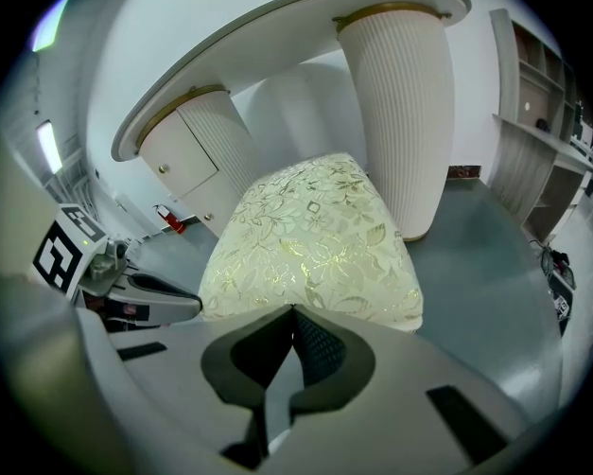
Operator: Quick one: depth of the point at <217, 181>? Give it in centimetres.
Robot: 40
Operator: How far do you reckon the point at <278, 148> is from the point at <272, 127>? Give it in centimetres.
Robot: 12
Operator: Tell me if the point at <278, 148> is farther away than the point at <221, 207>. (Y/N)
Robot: Y
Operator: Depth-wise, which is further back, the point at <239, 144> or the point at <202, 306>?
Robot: point at <239, 144>
